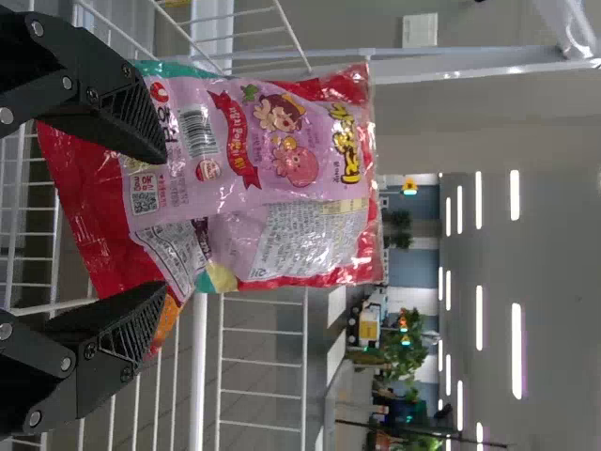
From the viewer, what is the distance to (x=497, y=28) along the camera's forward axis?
1.23 metres

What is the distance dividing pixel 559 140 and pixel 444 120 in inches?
19.07

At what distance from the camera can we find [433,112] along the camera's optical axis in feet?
4.17

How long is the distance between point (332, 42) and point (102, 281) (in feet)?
4.62

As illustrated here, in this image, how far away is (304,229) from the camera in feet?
0.76

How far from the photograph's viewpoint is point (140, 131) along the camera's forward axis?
0.454 ft

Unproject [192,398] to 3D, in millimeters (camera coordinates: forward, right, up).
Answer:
(327, -95, -158)

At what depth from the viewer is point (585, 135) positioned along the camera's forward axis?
1.30 meters

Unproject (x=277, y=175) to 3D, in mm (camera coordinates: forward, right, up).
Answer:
(220, -13, 28)

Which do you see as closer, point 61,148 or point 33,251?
point 61,148

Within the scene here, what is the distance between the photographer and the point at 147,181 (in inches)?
7.70

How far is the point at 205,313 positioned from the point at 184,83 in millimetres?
203

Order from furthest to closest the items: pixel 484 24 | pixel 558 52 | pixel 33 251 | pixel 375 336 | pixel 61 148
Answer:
1. pixel 375 336
2. pixel 484 24
3. pixel 33 251
4. pixel 558 52
5. pixel 61 148

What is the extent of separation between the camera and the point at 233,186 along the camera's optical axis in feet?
0.69

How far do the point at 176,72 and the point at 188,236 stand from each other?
0.318 ft

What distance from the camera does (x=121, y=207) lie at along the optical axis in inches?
7.55

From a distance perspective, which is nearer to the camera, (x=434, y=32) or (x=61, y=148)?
(x=61, y=148)

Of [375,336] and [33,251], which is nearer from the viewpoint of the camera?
[33,251]

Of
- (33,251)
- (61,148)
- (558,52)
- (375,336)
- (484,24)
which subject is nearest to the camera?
(61,148)

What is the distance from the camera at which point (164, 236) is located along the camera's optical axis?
0.20m

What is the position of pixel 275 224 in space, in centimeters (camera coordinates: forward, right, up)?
(22.3, -1.5, -0.1)

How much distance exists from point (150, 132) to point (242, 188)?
7.4cm

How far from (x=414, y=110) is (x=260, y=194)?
47.81 inches
